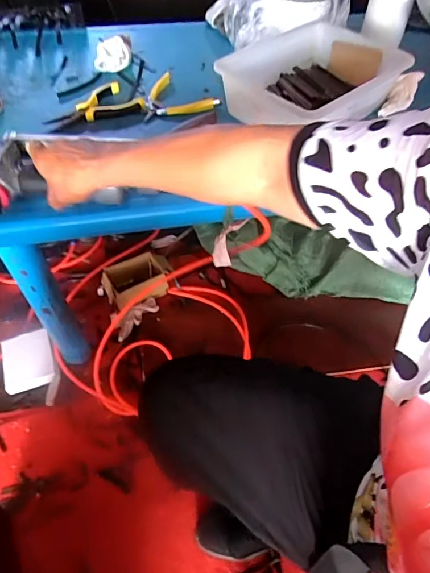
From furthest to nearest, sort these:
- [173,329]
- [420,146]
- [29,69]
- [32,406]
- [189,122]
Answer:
[173,329] > [32,406] > [29,69] > [189,122] > [420,146]

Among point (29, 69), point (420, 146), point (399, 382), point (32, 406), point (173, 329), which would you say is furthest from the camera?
point (173, 329)

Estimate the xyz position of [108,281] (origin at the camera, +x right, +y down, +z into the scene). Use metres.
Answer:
(-0.253, -0.012, 1.007)

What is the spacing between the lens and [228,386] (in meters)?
0.468

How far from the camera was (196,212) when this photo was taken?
1.858 feet

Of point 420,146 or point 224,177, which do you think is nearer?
point 420,146

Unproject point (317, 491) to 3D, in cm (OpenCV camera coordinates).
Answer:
(10.3, 20.6, 42.4)

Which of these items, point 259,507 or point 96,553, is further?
point 96,553

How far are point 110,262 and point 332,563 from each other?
2.706 ft

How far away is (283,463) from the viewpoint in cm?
43.0

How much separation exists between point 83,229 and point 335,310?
0.683 m

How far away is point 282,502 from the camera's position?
421 millimetres

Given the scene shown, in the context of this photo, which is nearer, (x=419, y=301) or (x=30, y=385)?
(x=419, y=301)

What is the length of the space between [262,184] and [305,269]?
708mm

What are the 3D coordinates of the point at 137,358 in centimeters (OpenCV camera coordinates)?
(-17.4, 16.4, 95.2)

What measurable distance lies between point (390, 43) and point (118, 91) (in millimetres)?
563

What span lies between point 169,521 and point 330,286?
64.0cm

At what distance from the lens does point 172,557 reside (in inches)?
29.04

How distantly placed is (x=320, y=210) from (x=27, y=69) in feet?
2.345

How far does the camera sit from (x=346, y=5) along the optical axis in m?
0.788

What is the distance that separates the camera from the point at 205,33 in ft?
2.905

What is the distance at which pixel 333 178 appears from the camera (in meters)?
0.302

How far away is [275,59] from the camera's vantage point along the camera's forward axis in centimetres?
72.0
